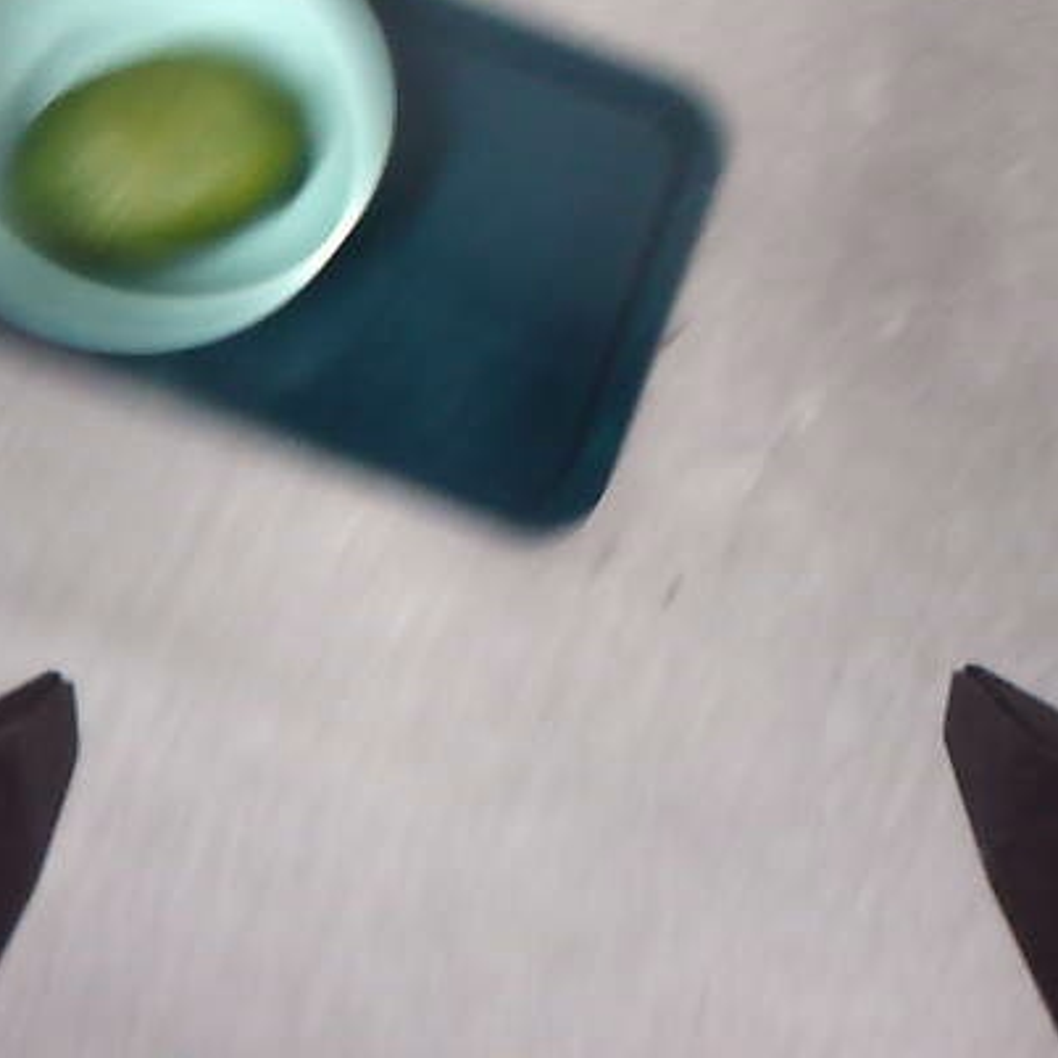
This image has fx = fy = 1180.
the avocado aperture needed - 53 mm.
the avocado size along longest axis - 81 mm.
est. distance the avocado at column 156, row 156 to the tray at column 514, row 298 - 117 mm.
